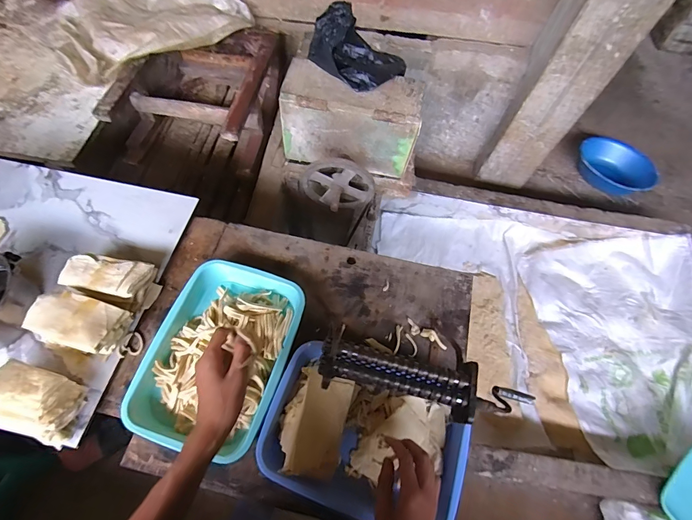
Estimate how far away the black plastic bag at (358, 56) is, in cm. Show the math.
Opposite edges: (332, 2), (402, 76)
True span ~ 24.7 cm
Span in pixels = sqrt((402 - 332)**2 + (76 - 2)**2) = 102 px
Focal length ~ 360 px
Distance = focal length * true span / span in pixels = 360 * 24.7 / 102 = 87.2 cm
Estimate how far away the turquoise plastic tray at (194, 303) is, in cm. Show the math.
Opposite edges: (252, 267), (173, 450)
True span ~ 35.1 cm
Span in pixels = sqrt((252 - 173)**2 + (450 - 267)**2) = 199 px
Distance = focal length * true span / span in pixels = 360 * 35.1 / 199 = 63.5 cm
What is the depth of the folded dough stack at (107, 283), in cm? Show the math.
Opposite edges: (67, 260), (158, 294)
True span ~ 17.6 cm
Span in pixels = sqrt((158 - 67)**2 + (294 - 260)**2) = 97 px
Distance = focal length * true span / span in pixels = 360 * 17.6 / 97 = 65.3 cm
